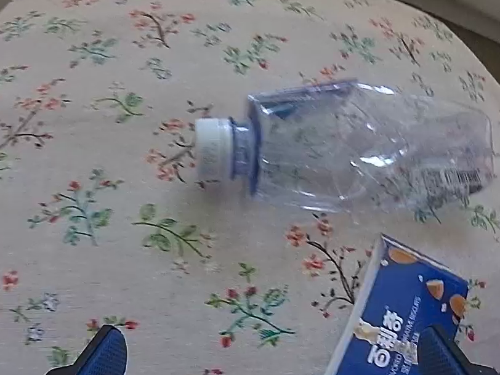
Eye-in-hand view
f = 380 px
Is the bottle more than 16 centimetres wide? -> Nope
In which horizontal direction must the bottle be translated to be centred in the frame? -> left
